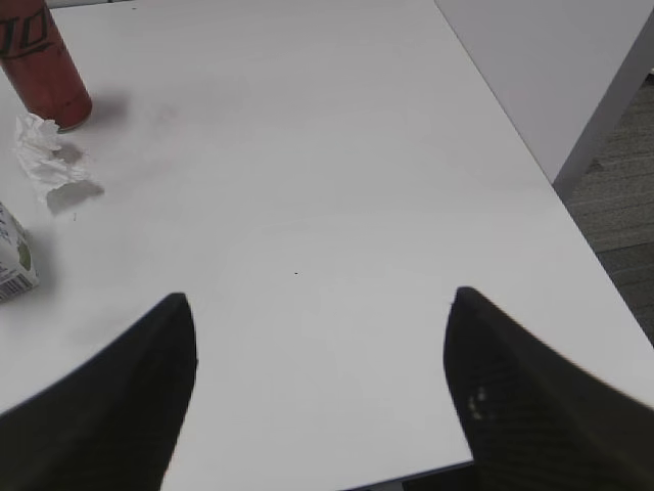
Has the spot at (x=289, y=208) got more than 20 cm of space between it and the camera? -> yes
